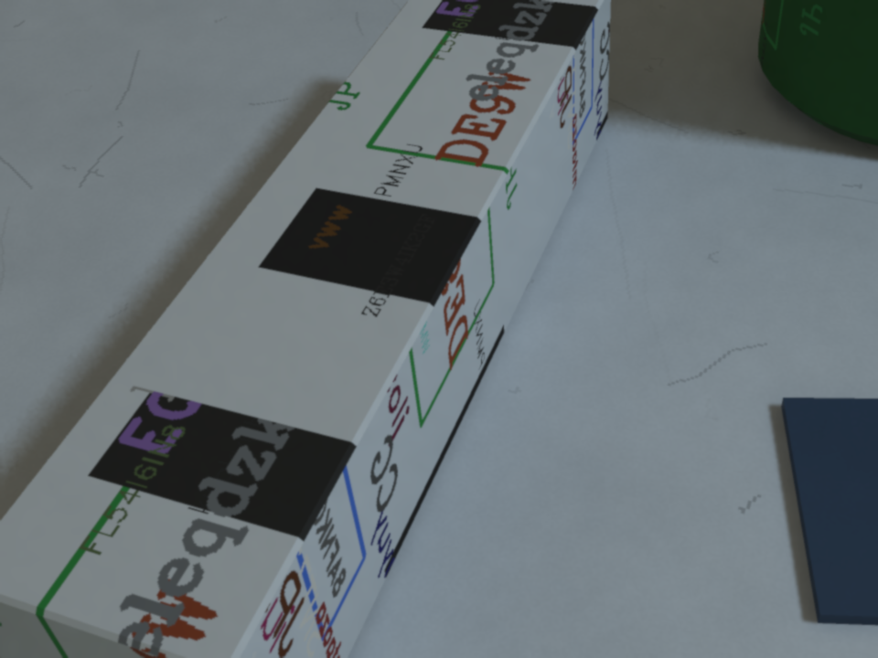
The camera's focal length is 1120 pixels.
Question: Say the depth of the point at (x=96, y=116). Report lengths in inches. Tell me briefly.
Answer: Looks like 13 in.

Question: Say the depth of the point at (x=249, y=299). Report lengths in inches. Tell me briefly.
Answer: Looks like 8 in.

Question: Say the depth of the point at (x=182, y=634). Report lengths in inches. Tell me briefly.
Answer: Looks like 6 in.

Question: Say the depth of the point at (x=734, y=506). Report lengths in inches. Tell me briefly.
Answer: Looks like 8 in.

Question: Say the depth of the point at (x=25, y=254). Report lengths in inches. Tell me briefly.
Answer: Looks like 11 in.

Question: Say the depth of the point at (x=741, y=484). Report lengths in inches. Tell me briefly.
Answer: Looks like 8 in.

